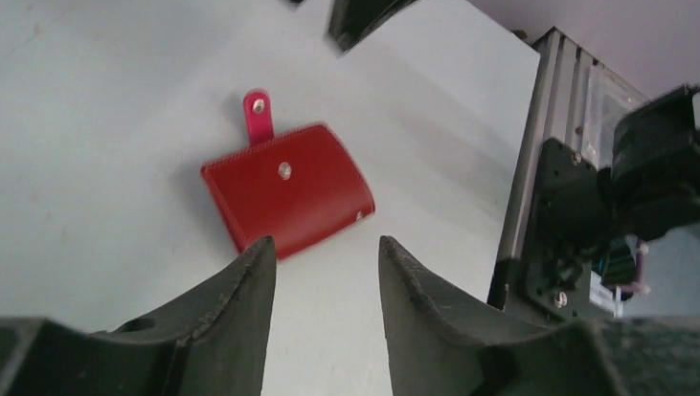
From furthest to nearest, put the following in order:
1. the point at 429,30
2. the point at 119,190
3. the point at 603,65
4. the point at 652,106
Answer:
the point at 603,65, the point at 429,30, the point at 652,106, the point at 119,190

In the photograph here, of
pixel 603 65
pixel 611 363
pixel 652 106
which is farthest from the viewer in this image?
pixel 603 65

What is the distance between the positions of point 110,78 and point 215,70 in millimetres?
77

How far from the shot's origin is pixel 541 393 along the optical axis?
0.130 ft

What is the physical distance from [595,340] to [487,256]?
346mm

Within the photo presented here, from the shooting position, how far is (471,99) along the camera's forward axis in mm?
443

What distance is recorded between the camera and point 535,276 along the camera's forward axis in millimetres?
363

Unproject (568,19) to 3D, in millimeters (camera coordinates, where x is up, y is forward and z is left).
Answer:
(244, 570, -297)

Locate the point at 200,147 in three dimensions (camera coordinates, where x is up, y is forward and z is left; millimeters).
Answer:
(36, 291, 108)

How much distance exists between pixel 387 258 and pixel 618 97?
58.2 cm

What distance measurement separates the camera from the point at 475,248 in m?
0.36

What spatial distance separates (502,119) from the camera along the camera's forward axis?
451mm

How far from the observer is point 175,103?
0.30 metres

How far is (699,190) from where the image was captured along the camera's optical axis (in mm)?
294

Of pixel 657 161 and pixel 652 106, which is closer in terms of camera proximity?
pixel 657 161

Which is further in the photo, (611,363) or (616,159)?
(616,159)

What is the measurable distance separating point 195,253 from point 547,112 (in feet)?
1.38

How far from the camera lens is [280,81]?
0.34m

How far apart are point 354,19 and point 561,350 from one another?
0.560 feet

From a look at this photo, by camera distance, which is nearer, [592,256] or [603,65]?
[592,256]

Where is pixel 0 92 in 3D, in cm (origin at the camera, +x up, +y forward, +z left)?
(6.8, 24.9, 22.3)

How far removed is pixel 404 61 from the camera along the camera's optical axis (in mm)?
422

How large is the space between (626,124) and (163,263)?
1.205 feet
